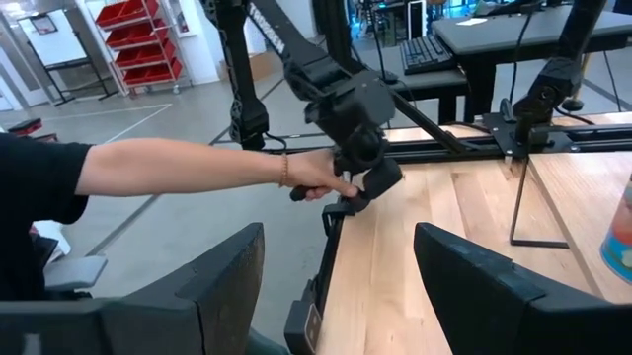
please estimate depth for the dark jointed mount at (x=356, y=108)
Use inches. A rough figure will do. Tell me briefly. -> Along the camera's viewing axis, the dark jointed mount at (x=356, y=108) is 15 inches out.
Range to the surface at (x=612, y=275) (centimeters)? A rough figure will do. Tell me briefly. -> Seen from the camera, the surface at (x=612, y=275) lies at a depth of 23 centimeters.
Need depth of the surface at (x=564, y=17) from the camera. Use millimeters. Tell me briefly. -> In camera coordinates, the surface at (x=564, y=17) has a depth of 968 millimeters.
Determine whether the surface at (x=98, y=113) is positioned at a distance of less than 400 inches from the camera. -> Yep.
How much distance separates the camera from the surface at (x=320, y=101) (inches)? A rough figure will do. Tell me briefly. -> The surface at (x=320, y=101) has a depth from the camera of 16 inches.
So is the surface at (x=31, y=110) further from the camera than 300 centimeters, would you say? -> Yep.
